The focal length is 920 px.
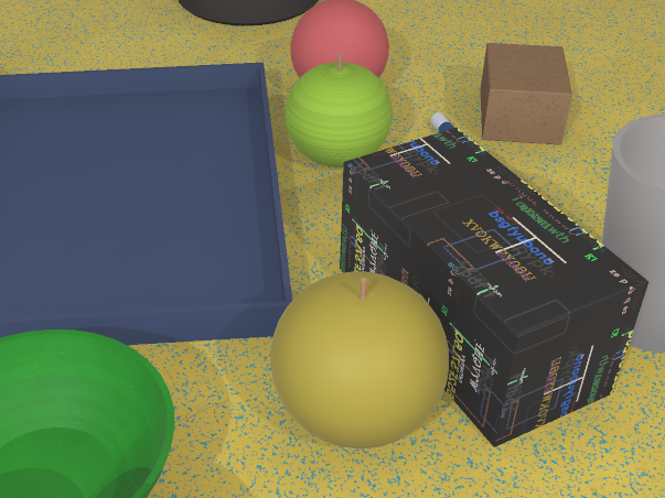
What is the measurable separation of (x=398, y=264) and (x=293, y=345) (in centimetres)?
8.4

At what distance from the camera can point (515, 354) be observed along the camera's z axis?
0.373m

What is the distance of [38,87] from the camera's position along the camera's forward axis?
62.6 centimetres

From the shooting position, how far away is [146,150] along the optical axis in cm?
58.2

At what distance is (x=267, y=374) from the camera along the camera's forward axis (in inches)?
17.36

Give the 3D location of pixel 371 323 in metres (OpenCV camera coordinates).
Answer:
(0.015, 0.030, 0.370)

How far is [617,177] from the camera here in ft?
1.372

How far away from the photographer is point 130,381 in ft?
1.308

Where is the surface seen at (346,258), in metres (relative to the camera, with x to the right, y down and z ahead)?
(0.007, 0.005, 0.488)

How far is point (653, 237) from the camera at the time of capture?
0.413 metres

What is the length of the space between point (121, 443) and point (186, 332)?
7.4cm

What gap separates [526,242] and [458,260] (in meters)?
0.034

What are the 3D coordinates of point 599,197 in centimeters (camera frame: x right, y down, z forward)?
(15.8, -3.0, 55.7)

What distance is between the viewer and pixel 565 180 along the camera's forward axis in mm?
571

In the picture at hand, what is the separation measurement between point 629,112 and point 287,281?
11.80 inches

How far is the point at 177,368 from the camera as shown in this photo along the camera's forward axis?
1.450 feet
